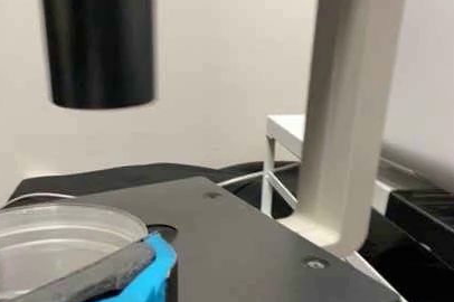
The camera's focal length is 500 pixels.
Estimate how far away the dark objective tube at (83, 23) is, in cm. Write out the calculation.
Physical size ~ 4.0 cm
Edges: (45, 24), (152, 22)
Size in pixels = sqrt((152 - 45)**2 + (24 - 22)**2) = 107 px
Distance from the camera = focal length * physical size / size in pixels = 500 * 4.0 / 107 = 18.7 cm
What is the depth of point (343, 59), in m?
0.261
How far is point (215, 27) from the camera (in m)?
0.955
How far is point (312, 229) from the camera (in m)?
0.304
